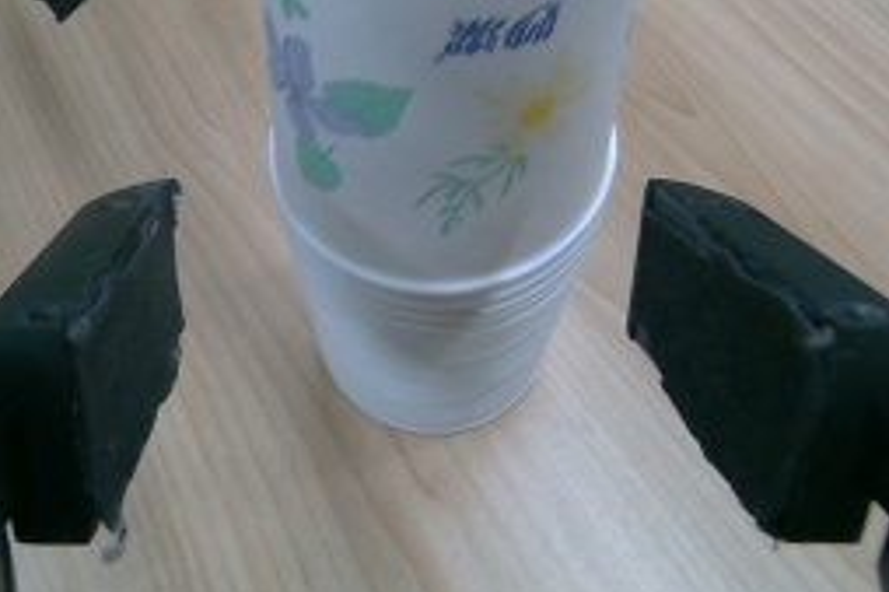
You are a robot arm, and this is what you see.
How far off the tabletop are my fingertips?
13.9cm
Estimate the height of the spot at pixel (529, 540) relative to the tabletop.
0.0cm
